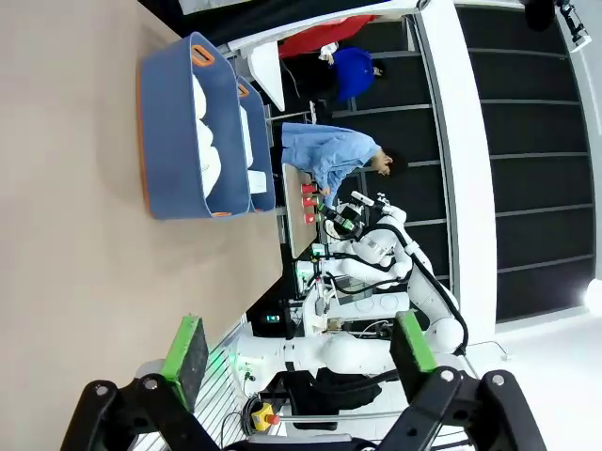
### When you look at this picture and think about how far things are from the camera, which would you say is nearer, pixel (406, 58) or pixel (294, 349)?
Pixel (294, 349)

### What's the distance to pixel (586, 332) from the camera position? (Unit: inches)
About 144.6 inches

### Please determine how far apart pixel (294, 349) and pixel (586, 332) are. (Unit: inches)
About 205.2 inches

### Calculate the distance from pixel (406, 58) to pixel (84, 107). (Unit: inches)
About 204.9 inches

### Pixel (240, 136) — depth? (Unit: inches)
About 23.6 inches

